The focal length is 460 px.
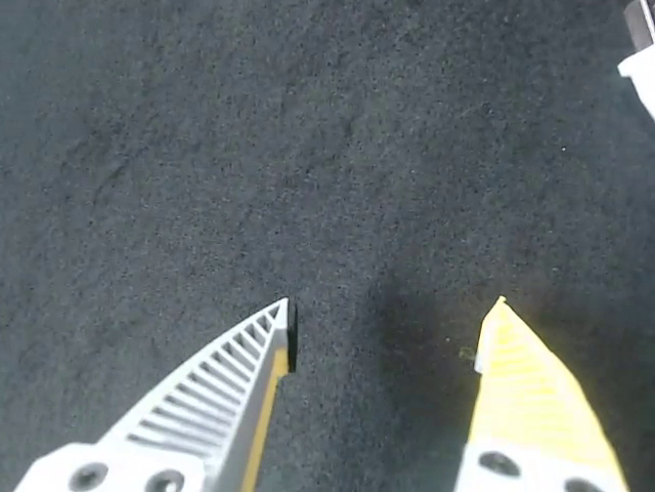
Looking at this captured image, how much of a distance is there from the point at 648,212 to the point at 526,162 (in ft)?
0.12

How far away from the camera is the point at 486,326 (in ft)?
0.37

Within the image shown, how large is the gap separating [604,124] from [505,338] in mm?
85

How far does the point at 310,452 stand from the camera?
0.15 m

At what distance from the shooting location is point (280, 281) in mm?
163

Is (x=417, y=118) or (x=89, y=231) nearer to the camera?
(x=417, y=118)

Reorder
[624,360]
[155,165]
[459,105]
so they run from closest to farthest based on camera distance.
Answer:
[624,360]
[459,105]
[155,165]

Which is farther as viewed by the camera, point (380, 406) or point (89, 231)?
point (89, 231)

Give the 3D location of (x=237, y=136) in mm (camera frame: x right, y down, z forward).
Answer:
(-30, -39, 176)

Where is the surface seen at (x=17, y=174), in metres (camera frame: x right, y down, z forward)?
(-0.127, -0.028, 0.199)

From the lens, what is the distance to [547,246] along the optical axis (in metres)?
0.14

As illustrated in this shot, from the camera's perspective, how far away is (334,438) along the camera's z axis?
151 mm

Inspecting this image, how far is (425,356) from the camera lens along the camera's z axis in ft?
0.48

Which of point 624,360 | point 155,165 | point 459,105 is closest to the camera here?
point 624,360

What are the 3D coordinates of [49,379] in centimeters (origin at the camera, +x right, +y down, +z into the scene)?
(-10.2, 5.3, 17.9)

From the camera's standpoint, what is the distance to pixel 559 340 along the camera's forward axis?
0.457ft

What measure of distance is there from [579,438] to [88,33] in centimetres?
22.4

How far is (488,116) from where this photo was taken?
0.506 feet

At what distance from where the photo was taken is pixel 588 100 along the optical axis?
0.484 ft

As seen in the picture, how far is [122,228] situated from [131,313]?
1.31 inches

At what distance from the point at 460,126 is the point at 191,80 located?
105 mm

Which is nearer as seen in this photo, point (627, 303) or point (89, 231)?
point (627, 303)

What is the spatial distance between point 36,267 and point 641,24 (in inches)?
9.23
